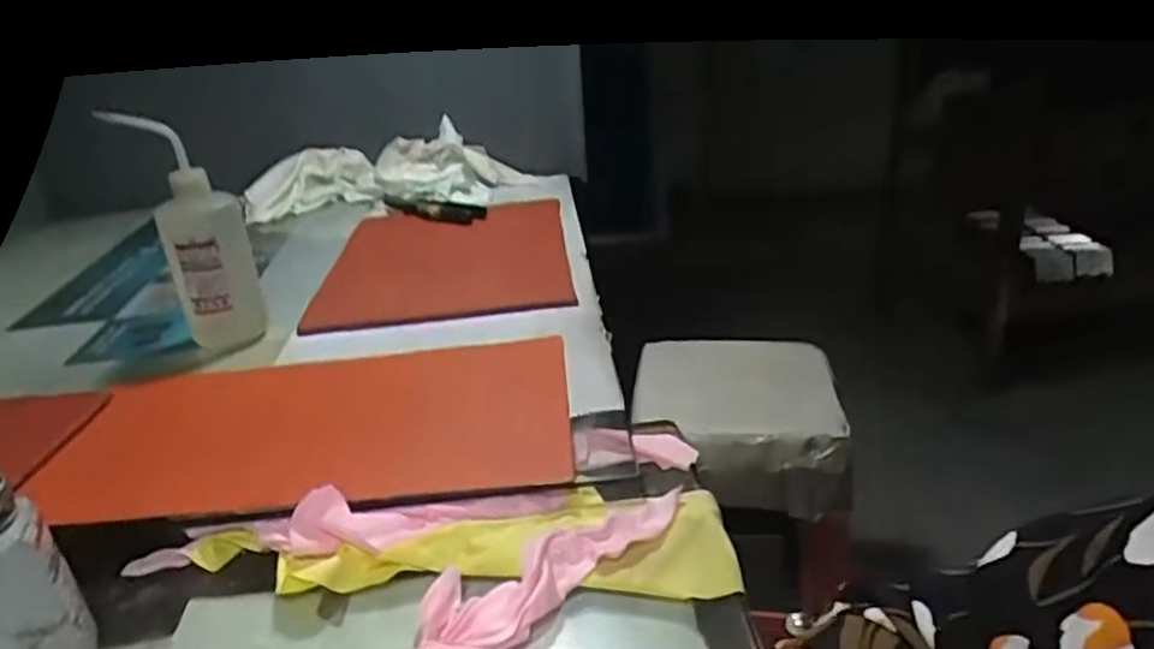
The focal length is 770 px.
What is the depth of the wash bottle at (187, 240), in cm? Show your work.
Opposite edges: (141, 116), (244, 346)
Physical size ≈ 23.8 cm
Size in pixels = √((244 - 141)² + (346 - 116)²) = 252 px
Depth = focal length · physical size / size in pixels = 770 · 23.8 / 252 = 72.7 cm
